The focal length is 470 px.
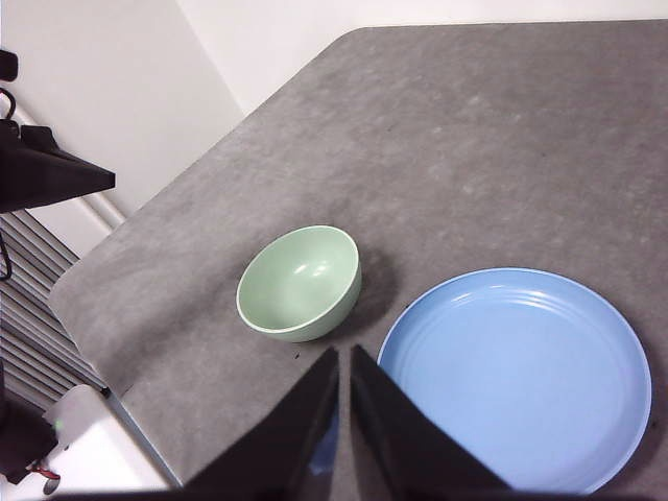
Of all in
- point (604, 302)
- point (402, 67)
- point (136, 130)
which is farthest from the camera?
point (136, 130)

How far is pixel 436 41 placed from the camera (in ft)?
2.68

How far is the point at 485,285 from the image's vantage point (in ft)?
1.40

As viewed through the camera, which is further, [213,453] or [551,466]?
[213,453]

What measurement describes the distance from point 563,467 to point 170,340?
428 millimetres

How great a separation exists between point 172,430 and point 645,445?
1.333 feet

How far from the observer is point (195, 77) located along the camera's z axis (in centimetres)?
131.4

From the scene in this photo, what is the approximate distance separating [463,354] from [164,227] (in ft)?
1.73

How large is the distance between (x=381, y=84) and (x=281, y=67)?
0.50 meters

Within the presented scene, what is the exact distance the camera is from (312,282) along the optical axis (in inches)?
20.76

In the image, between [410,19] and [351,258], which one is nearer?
[351,258]

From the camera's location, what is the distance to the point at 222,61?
51.62 inches

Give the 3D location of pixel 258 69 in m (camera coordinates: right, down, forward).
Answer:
(-0.223, -0.477, 1.253)

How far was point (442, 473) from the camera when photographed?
0.07 m

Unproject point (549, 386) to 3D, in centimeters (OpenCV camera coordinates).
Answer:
(15.8, 10.5, 36.1)

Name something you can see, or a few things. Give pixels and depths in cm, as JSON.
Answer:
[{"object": "plate", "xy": [517, 377], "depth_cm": 37.4}, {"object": "bowl", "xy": [300, 283], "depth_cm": 53.2}]

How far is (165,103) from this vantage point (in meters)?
1.27

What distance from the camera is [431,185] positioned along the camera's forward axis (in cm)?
57.2
